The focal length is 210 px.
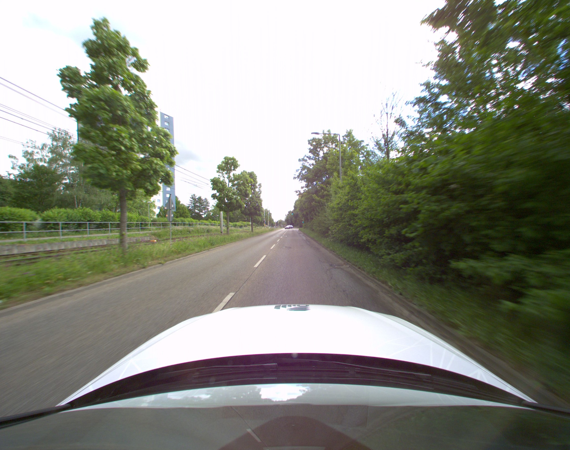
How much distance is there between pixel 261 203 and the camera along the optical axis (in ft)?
112

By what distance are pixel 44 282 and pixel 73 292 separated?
2.04 ft

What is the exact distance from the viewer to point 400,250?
5.45 meters

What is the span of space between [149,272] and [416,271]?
25.5ft

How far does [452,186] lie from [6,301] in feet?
27.1

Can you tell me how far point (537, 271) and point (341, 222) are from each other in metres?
9.26

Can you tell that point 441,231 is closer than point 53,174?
Yes

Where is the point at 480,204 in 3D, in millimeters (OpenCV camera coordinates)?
(2844, -281, 3162)

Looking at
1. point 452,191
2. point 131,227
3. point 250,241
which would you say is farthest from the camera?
point 131,227

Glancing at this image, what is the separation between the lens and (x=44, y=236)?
663 inches

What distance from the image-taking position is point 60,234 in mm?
17843

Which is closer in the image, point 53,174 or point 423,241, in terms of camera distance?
point 423,241

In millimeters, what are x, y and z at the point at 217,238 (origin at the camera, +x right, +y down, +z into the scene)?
(-5571, 1100, 16526)

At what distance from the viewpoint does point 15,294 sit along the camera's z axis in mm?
4248

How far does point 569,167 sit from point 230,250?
42.9 feet

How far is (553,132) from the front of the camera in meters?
2.16

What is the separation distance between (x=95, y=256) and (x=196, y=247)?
5.40 metres

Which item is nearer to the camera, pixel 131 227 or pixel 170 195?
pixel 170 195

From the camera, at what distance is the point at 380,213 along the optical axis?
4938 mm

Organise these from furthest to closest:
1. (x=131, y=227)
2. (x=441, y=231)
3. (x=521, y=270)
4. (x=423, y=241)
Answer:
(x=131, y=227), (x=423, y=241), (x=441, y=231), (x=521, y=270)

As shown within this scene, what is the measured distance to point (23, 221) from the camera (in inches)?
595

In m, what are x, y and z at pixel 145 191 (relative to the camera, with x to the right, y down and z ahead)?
(-5.73, -1.29, 8.52)

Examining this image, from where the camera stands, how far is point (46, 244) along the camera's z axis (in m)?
13.7
